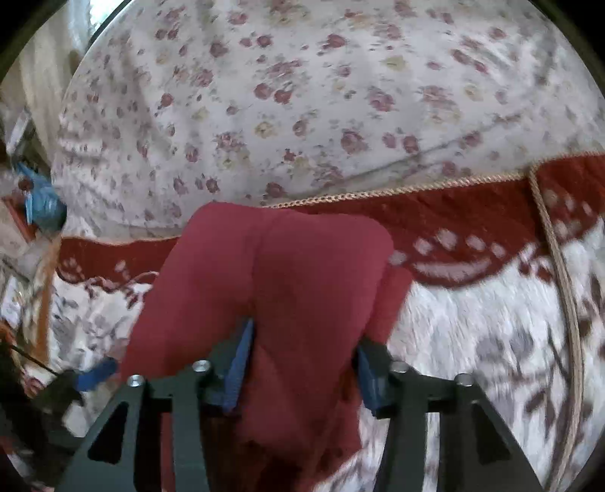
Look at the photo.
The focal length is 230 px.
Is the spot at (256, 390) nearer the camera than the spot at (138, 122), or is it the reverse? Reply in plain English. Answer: Comparing the spot at (256, 390) and the spot at (138, 122), the smaller distance from the camera belongs to the spot at (256, 390).
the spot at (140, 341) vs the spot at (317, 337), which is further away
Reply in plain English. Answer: Seen from the camera, of the spot at (140, 341) and the spot at (317, 337) the further one is the spot at (140, 341).
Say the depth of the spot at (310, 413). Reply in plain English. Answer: From the lens, the spot at (310, 413) is about 3.7 inches away.
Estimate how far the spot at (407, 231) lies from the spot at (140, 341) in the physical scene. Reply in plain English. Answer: The real-world distance between the spot at (140, 341) and the spot at (407, 231) is approximately 10.5 inches.
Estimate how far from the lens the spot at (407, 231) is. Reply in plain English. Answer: The depth of the spot at (407, 231) is 8.7 inches.
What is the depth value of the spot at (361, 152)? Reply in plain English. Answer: Along the camera's viewing axis, the spot at (361, 152) is 9.3 inches out.
